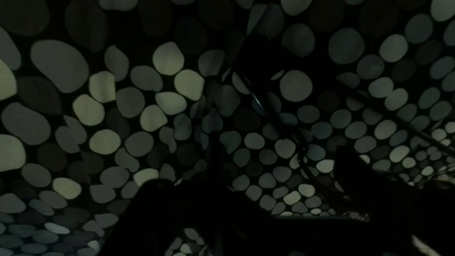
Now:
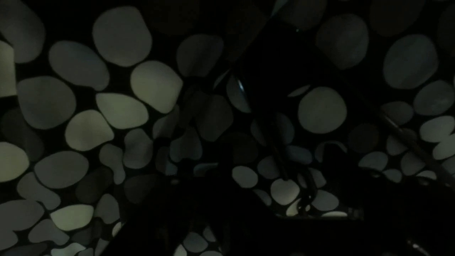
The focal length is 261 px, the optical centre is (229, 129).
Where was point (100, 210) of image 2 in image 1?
[162, 173]
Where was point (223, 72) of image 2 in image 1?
[226, 70]
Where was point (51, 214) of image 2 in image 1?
[134, 175]
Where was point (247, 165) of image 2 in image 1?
[255, 131]
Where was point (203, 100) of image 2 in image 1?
[218, 89]
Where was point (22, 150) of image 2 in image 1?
[116, 133]
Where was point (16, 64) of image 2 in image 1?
[115, 82]
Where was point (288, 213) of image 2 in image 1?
[291, 165]
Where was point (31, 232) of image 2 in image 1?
[122, 190]
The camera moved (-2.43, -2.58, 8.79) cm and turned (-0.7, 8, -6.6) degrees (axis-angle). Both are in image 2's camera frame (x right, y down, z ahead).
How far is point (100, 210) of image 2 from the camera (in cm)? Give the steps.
Match in image 1: (162, 173)
Lens distortion: small
Corrected for the turn = (162, 173) rotated by (0.7, -8, 6.6) degrees = (117, 161)
Disparity in y = 161 − 210 = -49 px
Pixels from centre = 161 − 129 = 32 px
Depth = (focal length × move down − pixels from centre × move ahead) / disparity = (261 × (-2.58) − 32 × 8.79) / (-49) = (-673.38 − 281.28) / (-49) = -954.66 / (-49) = 19.5 cm
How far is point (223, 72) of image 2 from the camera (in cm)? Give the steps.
Match in image 1: (226, 70)
Lens distortion: small
Corrected for the turn = (226, 70) rotated by (0.7, -8, 6.6) degrees = (196, 64)
Disparity in x = 196 − 223 = -27 px
Pixels from centre = 196 − 229 = -33 px
Depth = (focal length × move right − pixels from centre × move ahead) / disparity = (261 × (-2.43) − (-33) × 8.79) / (-27) = (-634.23 − (-290.07)) / (-27) = -344.16 / (-27) = 12.7 cm
